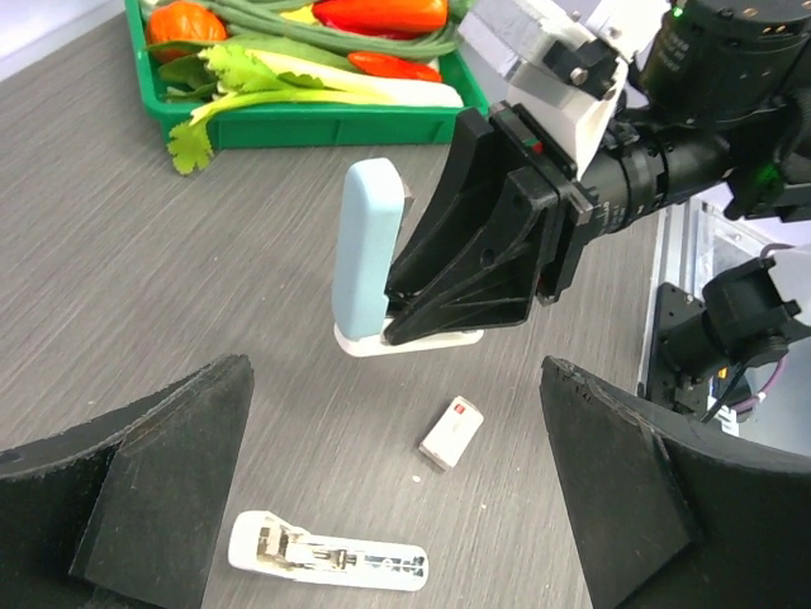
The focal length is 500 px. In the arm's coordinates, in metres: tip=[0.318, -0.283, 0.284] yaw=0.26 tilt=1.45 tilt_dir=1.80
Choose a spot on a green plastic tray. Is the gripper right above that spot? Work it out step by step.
Green plastic tray: at (280, 126)
Going straight down, the gripper lands at: (299, 518)
Gap right in the picture ≈ -0.064 m
Gap up in the picture ≈ 0.358 m
Picture right, in the arm's axes = (cos(yaw), sin(yaw)) = (cos(0.26), sin(0.26)) = (0.966, 0.257)
Picture up, in the arm's axes = (-sin(yaw), cos(yaw)) = (-0.257, 0.966)
Move = gap right · picture right + gap up · picture up = -0.064 · (0.966, 0.257) + 0.358 · (-0.257, 0.966) = (-0.154, 0.329) m
New position = tip + move = (0.318, -0.283) + (-0.154, 0.329) = (0.164, 0.046) m
Distance to move = √((-0.154)² + 0.329²) = 0.363 m
Lined up (within 0.02 m)? 0.363 ≥ 0.02, so no
